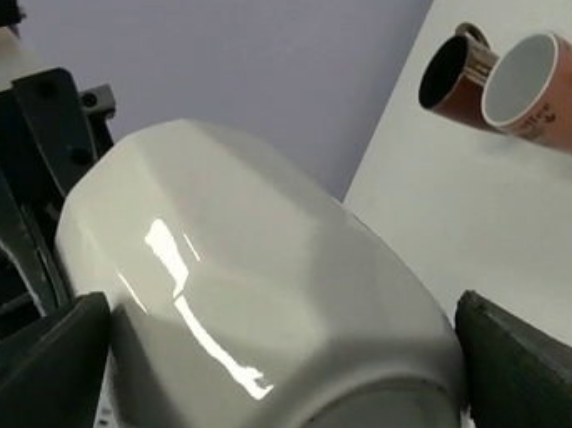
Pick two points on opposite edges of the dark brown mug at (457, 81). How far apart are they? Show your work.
Physical size ≈ 7.8 cm
Edge pixels: (457, 27), (457, 120)
Apparent size = 120 - 27 = 93 px
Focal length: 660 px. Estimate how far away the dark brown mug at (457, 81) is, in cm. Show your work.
Depth = focal length · physical size / apparent size = 660 · 7.8 / 93 = 55.4 cm
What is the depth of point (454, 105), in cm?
51.6
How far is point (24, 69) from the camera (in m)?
0.25
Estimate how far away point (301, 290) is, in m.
0.12
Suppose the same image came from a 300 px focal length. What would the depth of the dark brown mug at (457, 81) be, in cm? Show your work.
Depth = focal length · physical size / apparent size = 300 · 7.8 / 93 = 25.2 cm
